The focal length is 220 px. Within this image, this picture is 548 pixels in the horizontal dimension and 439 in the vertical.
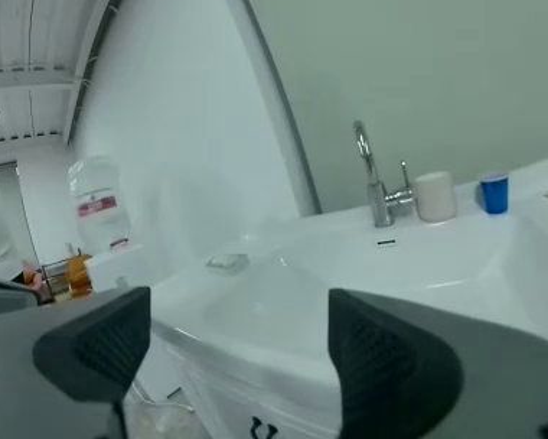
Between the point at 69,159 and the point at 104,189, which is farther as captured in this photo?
the point at 69,159

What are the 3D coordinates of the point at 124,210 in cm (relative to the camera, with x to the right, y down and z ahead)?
(-77.4, -2.7, 97.4)

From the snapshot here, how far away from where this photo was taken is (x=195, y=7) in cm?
65.5

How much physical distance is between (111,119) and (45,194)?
9.187 ft

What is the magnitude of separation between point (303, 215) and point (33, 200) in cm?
444.2

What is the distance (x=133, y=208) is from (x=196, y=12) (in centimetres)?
149.6

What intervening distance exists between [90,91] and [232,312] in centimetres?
296.9

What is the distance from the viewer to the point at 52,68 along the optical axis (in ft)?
4.372

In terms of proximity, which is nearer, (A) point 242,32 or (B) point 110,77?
(A) point 242,32

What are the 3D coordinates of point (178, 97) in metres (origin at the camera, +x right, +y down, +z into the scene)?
(-0.455, -0.592, 0.883)

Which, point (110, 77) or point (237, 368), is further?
point (110, 77)

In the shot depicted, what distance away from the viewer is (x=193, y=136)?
35.33 inches

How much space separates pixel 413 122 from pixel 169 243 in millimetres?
1392

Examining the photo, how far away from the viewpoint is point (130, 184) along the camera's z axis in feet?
4.872

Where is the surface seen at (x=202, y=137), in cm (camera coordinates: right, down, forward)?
(-30.8, -35.6, 87.1)

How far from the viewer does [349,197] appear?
751 millimetres

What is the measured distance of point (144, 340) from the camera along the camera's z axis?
0.259 feet

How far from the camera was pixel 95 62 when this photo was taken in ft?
4.769

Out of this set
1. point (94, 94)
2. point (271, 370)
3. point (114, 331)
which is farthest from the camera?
point (94, 94)

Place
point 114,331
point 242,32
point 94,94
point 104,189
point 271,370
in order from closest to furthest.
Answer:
point 114,331 → point 271,370 → point 242,32 → point 104,189 → point 94,94

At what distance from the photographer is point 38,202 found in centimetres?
241.4

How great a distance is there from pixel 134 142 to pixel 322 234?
1395mm

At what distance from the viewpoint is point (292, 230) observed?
2.347ft
